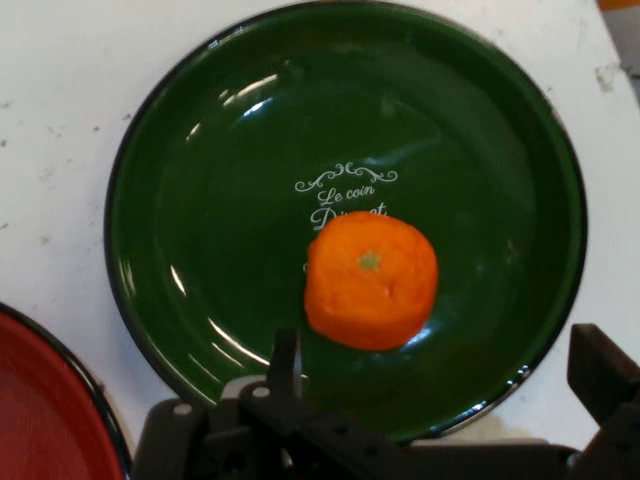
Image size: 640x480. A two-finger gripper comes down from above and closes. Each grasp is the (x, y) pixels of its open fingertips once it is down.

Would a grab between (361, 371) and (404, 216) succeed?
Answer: Yes

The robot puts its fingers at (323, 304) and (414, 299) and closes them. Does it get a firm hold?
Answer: No

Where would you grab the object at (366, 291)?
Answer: [[288, 275], [455, 299]]

